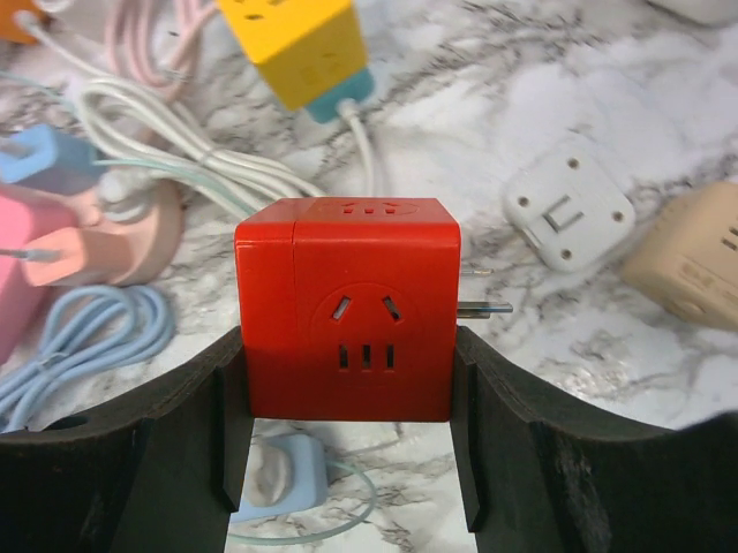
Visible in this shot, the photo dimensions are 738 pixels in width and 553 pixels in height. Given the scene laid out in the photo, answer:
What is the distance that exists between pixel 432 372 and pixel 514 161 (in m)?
0.205

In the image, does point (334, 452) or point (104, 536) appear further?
point (334, 452)

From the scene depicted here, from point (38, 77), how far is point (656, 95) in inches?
17.53

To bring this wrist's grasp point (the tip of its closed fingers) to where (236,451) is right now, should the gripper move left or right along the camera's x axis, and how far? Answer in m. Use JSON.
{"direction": "left", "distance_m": 0.029}

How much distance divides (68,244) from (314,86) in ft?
0.559

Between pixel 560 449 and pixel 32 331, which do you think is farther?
pixel 32 331

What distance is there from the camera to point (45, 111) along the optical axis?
350 mm

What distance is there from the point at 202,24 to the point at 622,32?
0.851 ft

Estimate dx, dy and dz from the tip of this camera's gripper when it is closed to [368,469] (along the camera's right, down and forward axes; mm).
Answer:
(4, 107, 152)

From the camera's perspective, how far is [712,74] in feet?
0.875

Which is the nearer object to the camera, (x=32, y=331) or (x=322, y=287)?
(x=322, y=287)

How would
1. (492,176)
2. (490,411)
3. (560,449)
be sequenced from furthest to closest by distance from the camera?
(492,176) → (490,411) → (560,449)

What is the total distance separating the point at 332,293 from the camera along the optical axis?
0.116 metres

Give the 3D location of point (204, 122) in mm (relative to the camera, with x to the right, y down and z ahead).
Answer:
(-121, -113, 326)

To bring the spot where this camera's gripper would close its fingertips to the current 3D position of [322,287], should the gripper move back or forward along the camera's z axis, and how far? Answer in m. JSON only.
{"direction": "back", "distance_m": 0.033}

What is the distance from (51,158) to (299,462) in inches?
9.25

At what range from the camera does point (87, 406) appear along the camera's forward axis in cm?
34.0

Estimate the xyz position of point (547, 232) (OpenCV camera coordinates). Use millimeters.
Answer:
(104, -28, 268)

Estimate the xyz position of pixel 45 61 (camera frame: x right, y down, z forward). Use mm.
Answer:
(-256, -170, 351)

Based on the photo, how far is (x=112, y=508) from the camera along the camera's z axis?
2.46 inches

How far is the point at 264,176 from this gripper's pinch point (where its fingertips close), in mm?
158

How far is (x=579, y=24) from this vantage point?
28.0 cm

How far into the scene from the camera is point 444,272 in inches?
4.48

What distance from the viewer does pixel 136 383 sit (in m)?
0.333

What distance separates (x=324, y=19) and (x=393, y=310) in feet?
0.552

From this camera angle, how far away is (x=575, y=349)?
0.913 ft

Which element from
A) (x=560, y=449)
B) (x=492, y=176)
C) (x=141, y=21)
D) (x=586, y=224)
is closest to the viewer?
(x=560, y=449)
